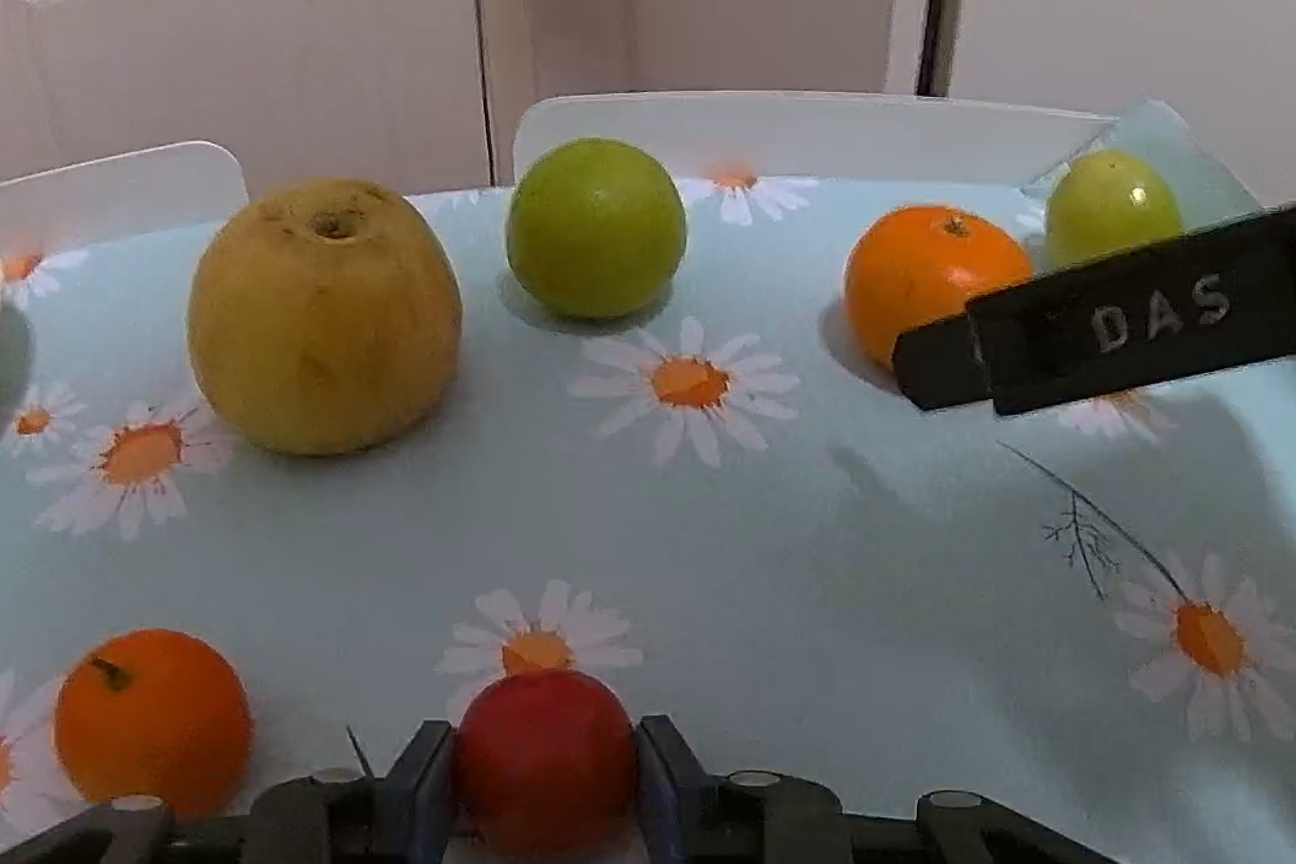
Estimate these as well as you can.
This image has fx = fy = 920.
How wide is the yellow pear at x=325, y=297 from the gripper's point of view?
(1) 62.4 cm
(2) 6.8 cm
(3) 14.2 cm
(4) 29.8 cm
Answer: 2
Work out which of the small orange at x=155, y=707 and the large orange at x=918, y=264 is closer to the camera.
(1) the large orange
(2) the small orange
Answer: 2
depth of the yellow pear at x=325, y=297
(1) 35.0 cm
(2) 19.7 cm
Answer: 2
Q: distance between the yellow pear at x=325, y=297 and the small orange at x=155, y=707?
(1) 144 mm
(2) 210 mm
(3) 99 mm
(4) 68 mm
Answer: 3
